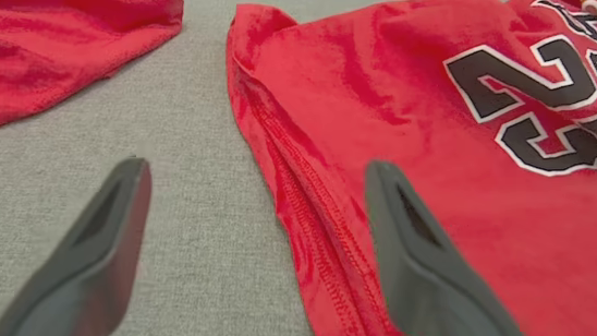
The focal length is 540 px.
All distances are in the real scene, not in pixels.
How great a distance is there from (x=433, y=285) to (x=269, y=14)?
314mm

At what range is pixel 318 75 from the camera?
1.111 ft

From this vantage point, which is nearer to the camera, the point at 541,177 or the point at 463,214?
the point at 463,214

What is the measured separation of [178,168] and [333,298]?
107 millimetres

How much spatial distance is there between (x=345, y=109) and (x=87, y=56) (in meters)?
0.17

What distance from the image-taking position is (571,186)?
270 millimetres

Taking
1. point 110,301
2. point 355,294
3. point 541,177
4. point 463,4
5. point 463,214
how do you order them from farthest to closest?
point 463,4, point 541,177, point 463,214, point 355,294, point 110,301

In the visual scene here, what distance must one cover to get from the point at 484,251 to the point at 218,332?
0.12 meters

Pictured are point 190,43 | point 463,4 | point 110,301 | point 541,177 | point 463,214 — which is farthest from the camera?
point 190,43

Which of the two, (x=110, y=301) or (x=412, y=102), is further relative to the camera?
(x=412, y=102)

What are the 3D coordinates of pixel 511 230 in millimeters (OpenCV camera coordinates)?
(92, 27, 242)

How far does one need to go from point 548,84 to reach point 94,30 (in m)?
0.28

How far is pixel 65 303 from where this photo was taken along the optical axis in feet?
0.23

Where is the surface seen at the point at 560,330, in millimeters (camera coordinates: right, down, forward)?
(95, 59, 205)

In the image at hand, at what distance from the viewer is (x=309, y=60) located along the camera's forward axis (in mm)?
349

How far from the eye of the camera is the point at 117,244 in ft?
0.27

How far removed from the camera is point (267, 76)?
33.4 centimetres

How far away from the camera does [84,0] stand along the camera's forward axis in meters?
0.35

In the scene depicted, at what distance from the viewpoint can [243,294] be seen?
22.2 centimetres

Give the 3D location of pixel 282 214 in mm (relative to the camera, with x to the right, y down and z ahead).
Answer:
(-8, 21, 248)

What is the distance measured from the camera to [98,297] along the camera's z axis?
7.7 cm

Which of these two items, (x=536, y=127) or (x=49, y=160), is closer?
(x=49, y=160)

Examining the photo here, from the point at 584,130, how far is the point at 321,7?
24.2 centimetres
